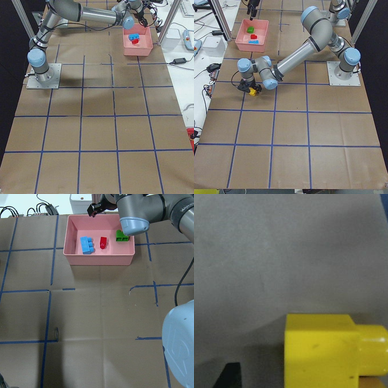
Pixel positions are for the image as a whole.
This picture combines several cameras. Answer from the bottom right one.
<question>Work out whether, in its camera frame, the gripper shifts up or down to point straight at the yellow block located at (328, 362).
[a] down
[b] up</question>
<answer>b</answer>
